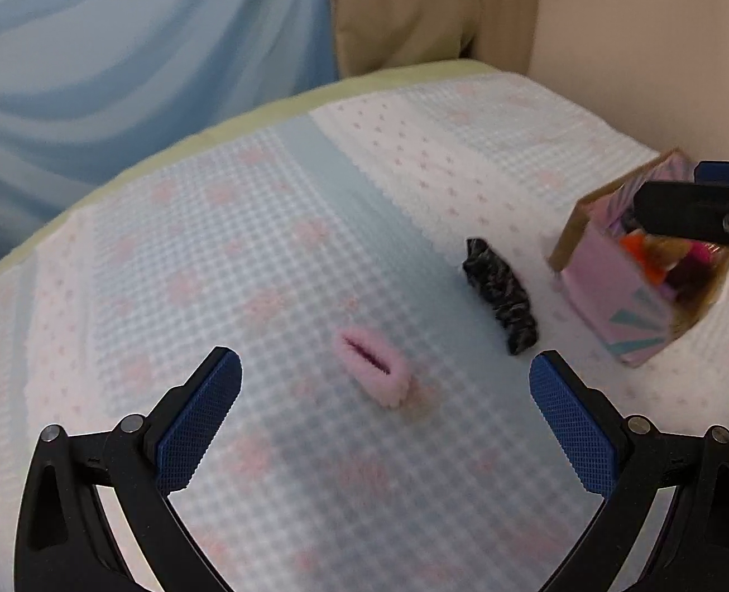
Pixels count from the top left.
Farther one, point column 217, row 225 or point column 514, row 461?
point column 217, row 225
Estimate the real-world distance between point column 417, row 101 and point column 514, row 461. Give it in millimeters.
roughly 683 millimetres
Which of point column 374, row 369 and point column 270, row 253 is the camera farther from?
Looks like point column 270, row 253.
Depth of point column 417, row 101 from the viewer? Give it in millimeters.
Point column 417, row 101 sits about 638 millimetres away.
